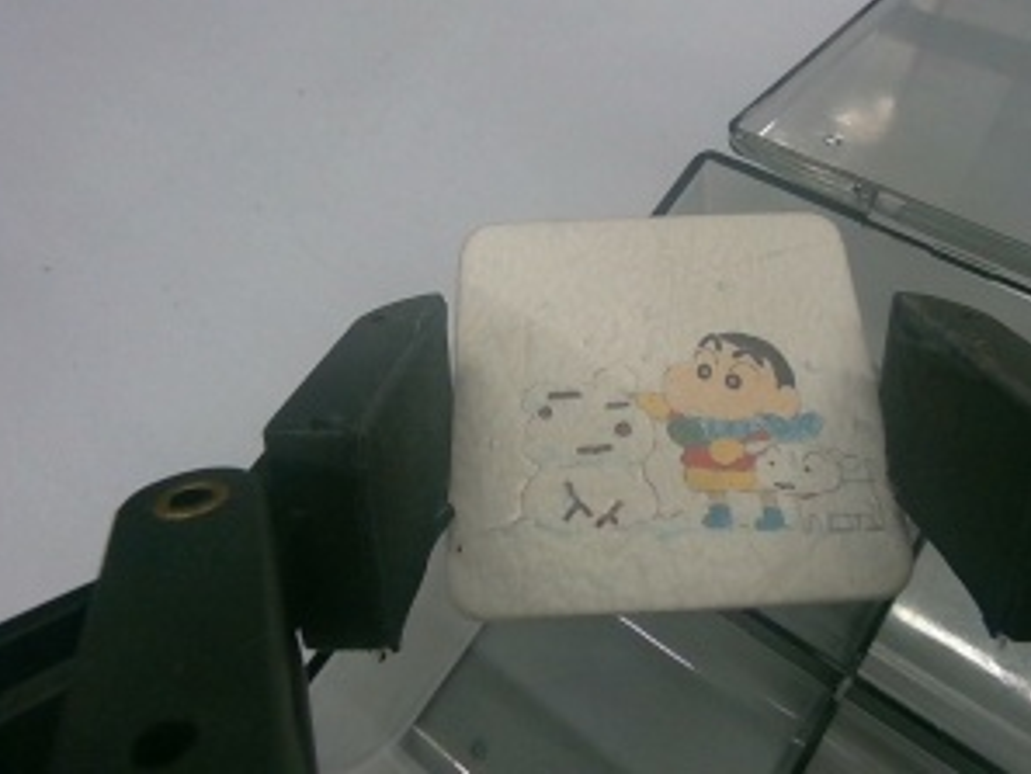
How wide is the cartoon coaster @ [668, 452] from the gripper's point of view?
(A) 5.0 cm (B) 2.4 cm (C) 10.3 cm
A
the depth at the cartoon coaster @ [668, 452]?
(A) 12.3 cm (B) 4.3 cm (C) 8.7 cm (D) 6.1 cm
C
